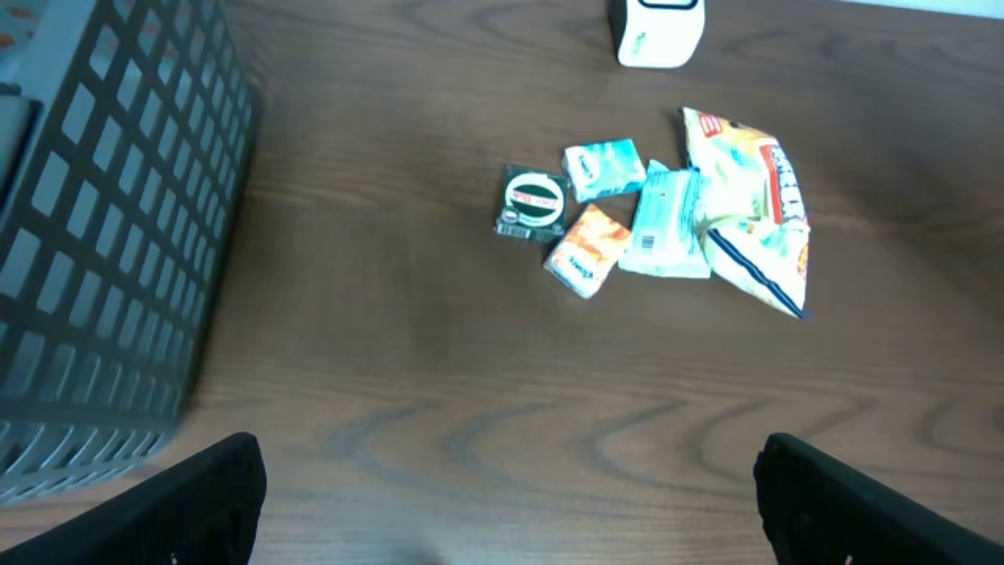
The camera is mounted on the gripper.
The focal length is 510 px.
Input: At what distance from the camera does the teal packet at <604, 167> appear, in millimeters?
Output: 495 mm from the camera.
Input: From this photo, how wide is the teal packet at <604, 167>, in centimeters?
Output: Around 7.3 cm, I'd say.
